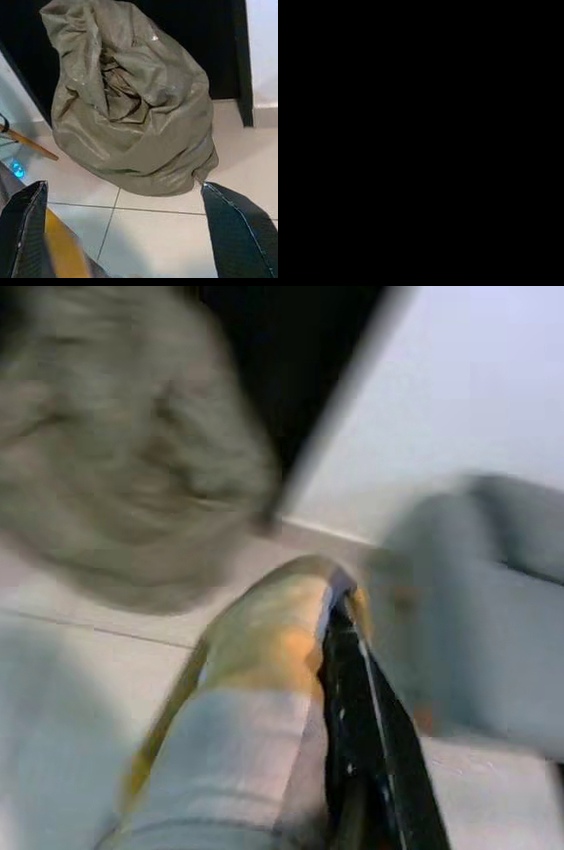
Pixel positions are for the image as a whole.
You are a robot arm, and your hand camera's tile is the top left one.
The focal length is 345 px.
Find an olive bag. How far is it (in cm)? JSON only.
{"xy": [131, 98], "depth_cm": 93.6}
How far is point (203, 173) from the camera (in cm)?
106.1
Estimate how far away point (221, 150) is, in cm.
112.5
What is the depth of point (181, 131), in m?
0.918
